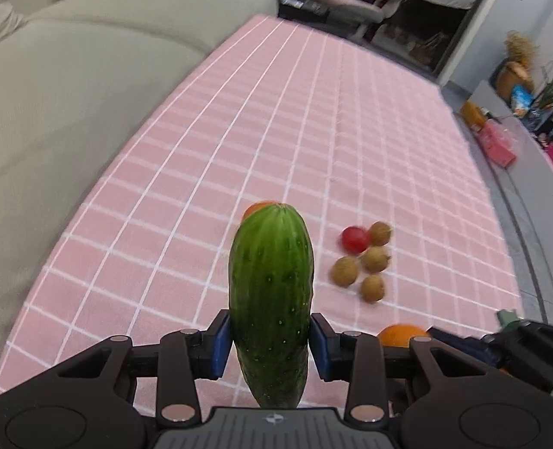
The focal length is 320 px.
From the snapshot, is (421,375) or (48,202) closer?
(421,375)

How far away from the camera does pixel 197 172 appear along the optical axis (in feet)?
1.147

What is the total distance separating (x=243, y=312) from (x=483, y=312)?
0.366 meters

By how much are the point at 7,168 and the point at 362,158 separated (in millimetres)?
478

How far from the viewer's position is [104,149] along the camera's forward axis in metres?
0.353

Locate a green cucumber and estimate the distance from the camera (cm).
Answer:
[271,295], 11.4 cm

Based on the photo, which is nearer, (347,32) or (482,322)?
(482,322)

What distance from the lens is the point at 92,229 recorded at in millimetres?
269

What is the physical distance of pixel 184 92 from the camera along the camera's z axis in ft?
1.475

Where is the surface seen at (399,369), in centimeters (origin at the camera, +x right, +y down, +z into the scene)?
(3.9, 4.5, 8.9)

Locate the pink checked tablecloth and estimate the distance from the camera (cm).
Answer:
(315,127), 47.5 cm

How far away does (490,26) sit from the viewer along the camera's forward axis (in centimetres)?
191.7

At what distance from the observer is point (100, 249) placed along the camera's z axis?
0.851ft

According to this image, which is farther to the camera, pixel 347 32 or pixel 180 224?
pixel 347 32

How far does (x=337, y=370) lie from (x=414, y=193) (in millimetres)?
406

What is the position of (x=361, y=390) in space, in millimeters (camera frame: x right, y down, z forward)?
(20, 39, 67)

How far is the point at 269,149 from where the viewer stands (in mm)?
408

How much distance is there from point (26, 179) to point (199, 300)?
24.7 cm

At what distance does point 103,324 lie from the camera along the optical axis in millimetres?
220
